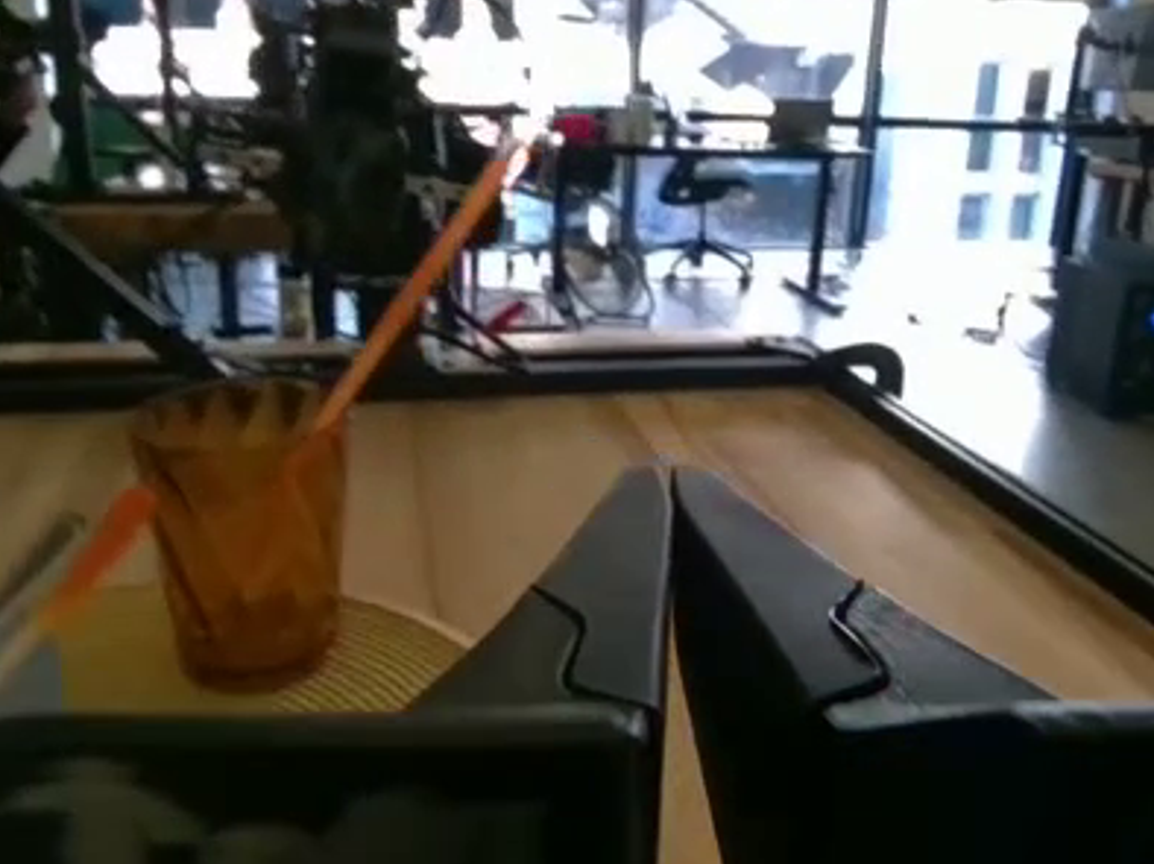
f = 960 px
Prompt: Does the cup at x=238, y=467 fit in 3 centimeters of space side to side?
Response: no

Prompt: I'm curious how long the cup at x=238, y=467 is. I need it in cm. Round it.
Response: About 13 centimeters, I think.

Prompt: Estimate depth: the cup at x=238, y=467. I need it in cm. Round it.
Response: The depth is 35 centimeters.

